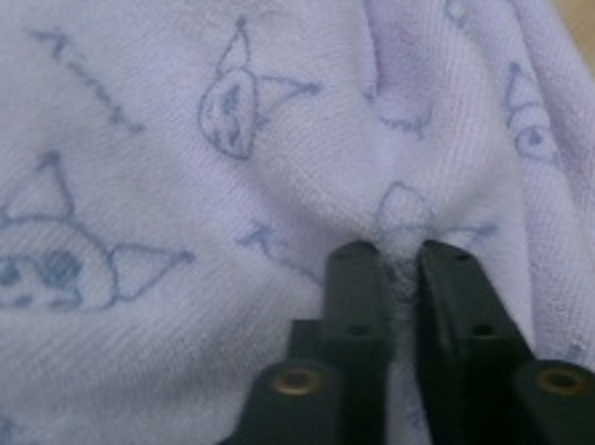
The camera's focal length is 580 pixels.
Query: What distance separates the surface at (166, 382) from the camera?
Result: 9.7 cm.
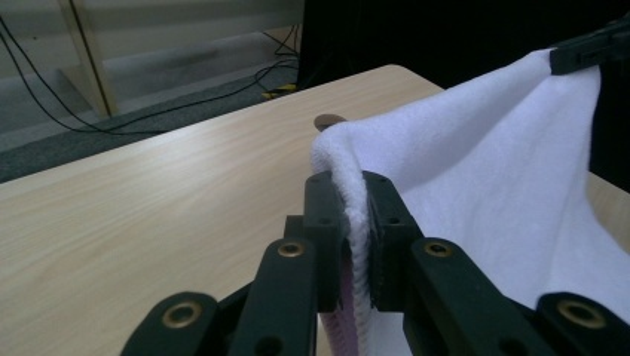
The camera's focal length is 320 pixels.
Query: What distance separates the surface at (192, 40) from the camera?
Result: 142.0 cm.
